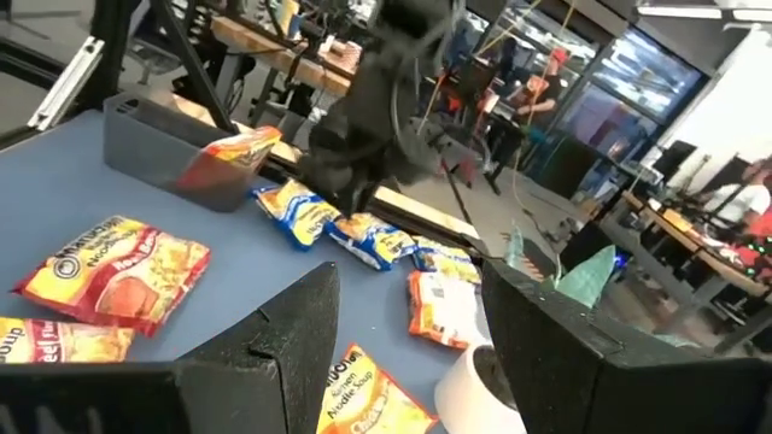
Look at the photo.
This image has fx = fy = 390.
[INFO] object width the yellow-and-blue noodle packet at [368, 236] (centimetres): 11.5
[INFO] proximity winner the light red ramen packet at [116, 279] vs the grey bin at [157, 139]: light red ramen packet
